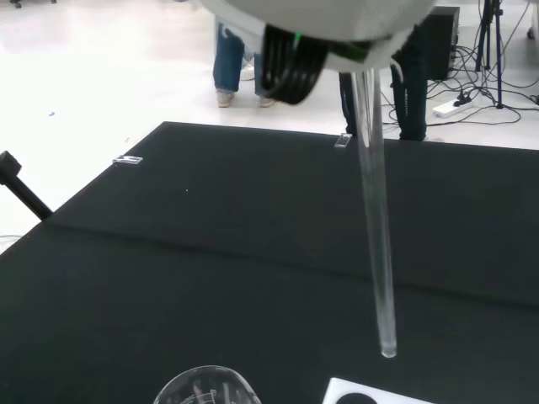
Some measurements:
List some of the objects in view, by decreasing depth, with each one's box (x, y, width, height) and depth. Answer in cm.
1. black box: [423, 7, 37, 73]; 280.8 cm
2. white power strip: [433, 99, 41, 19]; 264.2 cm

